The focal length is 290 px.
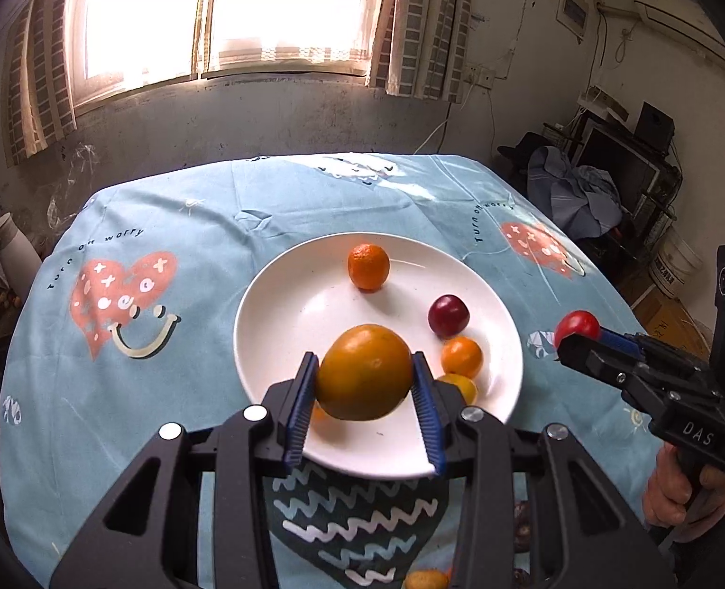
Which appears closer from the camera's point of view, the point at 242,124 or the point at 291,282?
the point at 291,282

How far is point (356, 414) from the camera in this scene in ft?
0.332

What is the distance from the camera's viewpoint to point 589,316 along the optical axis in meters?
0.123

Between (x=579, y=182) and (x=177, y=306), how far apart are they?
1.353 meters

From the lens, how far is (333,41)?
26.36 inches

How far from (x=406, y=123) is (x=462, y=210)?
0.758 m

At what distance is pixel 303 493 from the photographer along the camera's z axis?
0.549 feet

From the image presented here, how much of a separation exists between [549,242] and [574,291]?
11.0 cm

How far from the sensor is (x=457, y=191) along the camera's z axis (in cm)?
47.2

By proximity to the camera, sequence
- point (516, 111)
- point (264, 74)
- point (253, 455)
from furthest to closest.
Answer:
point (516, 111) > point (264, 74) > point (253, 455)

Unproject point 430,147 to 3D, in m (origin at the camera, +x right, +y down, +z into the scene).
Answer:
(0.276, -0.595, 1.054)

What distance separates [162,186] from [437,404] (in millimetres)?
521

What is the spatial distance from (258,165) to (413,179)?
278 millimetres

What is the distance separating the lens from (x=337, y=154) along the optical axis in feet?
1.742

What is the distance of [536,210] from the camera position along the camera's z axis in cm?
52.2

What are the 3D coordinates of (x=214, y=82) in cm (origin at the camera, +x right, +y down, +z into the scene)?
(-46.0, -64.9, 63.2)

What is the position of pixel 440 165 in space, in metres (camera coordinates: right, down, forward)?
(0.166, -0.271, 0.558)

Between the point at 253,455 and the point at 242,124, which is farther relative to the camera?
the point at 242,124

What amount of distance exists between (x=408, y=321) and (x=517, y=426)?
0.487 feet

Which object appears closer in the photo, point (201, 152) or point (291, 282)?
point (291, 282)

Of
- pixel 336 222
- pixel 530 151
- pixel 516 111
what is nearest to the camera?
pixel 336 222

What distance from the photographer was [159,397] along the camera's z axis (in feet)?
0.612

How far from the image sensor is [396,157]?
559 mm
